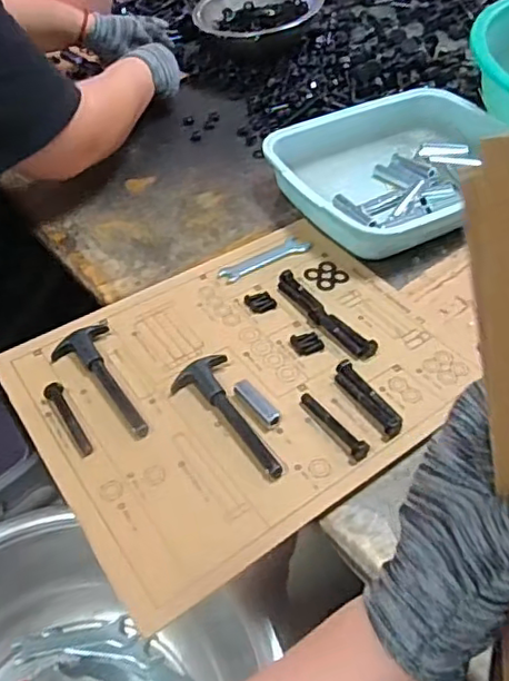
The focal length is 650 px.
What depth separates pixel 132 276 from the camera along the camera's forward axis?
2.344ft

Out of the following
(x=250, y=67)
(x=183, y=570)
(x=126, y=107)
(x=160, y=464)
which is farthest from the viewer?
(x=250, y=67)

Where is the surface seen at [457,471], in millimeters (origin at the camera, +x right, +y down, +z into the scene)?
(87, 55, 288)

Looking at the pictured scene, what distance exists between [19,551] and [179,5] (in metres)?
1.041

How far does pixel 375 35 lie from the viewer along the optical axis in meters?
1.150

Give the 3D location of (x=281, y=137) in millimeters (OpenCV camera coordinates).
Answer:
(34, -257, 803)

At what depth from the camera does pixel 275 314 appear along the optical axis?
664mm

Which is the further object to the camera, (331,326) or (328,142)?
(328,142)

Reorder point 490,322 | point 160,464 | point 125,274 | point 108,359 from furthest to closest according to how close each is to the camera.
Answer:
point 125,274 > point 108,359 > point 160,464 > point 490,322

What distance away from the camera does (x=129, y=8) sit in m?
1.251

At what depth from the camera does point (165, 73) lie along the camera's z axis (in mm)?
943

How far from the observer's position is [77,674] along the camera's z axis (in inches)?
25.39

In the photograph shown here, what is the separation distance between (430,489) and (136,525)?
0.280m

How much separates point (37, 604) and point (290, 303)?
384 millimetres

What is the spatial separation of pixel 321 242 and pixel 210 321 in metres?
0.174

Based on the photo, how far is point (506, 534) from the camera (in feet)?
0.864

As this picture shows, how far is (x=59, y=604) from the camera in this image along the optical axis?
684mm

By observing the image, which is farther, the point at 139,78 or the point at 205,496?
the point at 139,78

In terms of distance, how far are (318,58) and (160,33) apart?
0.282 meters

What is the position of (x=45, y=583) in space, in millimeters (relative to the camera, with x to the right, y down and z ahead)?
(-206, 236, 680)

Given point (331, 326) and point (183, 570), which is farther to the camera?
point (331, 326)

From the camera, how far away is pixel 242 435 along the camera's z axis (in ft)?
1.839

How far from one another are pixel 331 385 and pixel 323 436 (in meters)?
0.056
